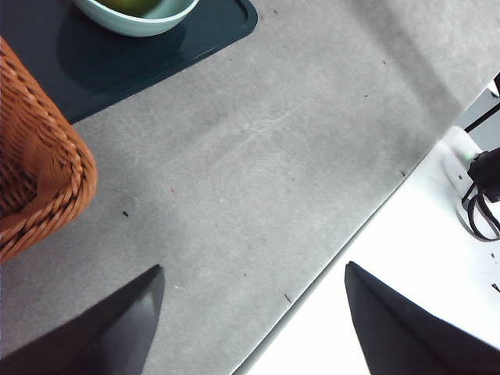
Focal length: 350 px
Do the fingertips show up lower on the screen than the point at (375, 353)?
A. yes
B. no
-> B.
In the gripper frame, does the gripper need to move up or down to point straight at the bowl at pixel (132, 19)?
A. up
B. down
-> A.
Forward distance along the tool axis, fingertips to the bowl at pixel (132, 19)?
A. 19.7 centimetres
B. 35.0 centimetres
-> A.
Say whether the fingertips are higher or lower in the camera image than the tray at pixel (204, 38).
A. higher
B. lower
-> B.
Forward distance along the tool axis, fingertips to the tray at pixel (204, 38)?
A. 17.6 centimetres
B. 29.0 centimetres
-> B.
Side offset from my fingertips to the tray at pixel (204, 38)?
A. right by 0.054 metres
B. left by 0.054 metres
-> B.
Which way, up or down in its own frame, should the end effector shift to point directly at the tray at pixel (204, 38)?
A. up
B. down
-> A.
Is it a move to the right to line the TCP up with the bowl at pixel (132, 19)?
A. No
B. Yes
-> A.
